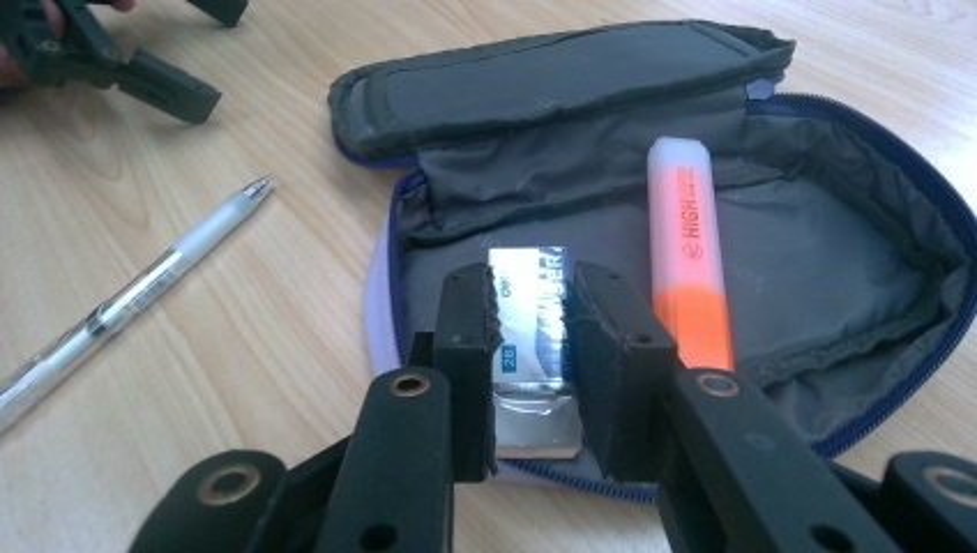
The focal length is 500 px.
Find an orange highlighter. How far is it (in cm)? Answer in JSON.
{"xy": [690, 252], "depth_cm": 18.3}
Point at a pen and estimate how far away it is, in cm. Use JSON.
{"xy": [139, 305], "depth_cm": 19.6}
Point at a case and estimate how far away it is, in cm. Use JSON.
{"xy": [830, 231], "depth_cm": 21.1}
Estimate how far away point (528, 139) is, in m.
0.22
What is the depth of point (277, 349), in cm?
19.1
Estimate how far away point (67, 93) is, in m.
0.28
